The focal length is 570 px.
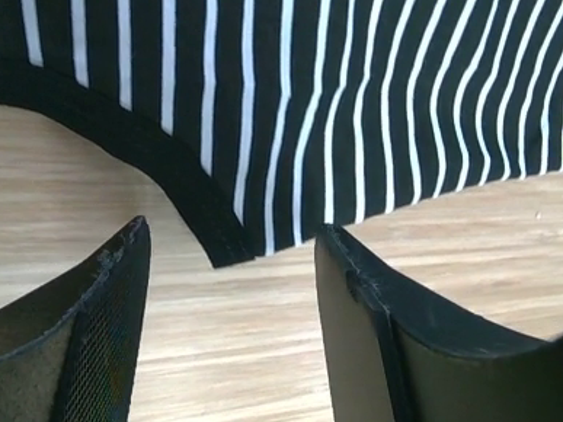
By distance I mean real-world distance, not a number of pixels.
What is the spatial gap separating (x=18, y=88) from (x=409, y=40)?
0.105 meters

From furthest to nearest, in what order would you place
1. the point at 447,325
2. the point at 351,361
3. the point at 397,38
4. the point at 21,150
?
the point at 397,38 > the point at 21,150 > the point at 351,361 > the point at 447,325

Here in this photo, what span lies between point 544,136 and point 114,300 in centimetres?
16.5

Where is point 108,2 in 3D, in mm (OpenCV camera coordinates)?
(-38, -46, 121)

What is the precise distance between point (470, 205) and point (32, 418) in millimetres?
174

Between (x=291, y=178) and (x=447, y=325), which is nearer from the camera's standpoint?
(x=447, y=325)

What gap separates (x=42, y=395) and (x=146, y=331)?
0.108 meters

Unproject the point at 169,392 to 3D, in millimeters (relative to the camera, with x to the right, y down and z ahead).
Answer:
(-37, 59, 189)

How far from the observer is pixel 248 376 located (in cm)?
20.1

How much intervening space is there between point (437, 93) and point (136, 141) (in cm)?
9.3

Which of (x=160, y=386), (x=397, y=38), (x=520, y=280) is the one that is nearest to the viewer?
(x=397, y=38)

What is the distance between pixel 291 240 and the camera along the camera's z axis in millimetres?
176

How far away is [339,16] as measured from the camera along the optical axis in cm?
14.8

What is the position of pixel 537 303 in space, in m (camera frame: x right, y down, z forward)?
(0.110, 0.039, 0.255)

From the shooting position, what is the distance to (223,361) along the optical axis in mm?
193

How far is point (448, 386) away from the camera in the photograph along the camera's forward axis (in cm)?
6.0

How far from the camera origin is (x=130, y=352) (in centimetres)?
11.9

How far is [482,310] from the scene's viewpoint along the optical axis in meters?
0.241

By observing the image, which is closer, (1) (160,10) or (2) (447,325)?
(2) (447,325)

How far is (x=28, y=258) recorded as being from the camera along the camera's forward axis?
14.4 cm

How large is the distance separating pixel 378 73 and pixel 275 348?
0.099 meters

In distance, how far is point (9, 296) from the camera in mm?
148

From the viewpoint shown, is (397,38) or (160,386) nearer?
(397,38)
